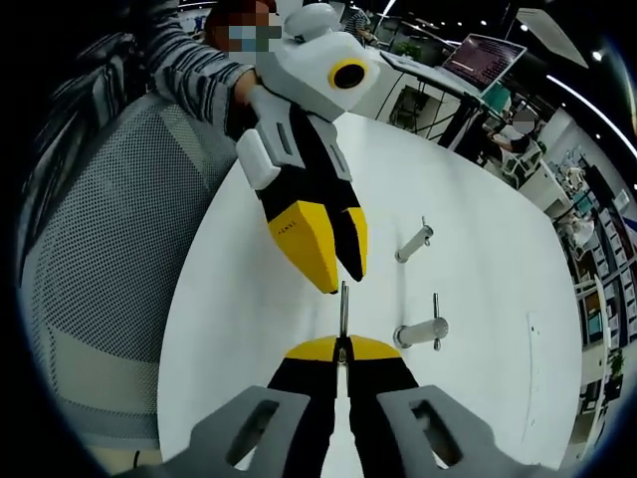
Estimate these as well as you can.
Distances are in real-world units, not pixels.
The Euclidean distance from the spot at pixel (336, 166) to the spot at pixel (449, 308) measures 22.5cm.
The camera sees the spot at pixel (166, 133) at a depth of 17.1cm.
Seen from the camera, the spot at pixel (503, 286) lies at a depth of 28.0cm.
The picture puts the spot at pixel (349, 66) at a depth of 9.9cm.
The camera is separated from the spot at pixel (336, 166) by 14.3cm.
